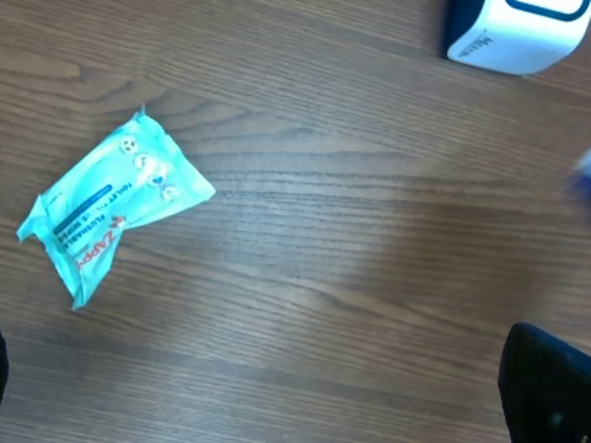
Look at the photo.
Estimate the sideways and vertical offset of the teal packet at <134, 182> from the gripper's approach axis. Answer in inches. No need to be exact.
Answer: left: 3 inches and down: 3 inches
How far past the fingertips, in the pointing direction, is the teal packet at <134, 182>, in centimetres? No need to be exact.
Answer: 22 centimetres
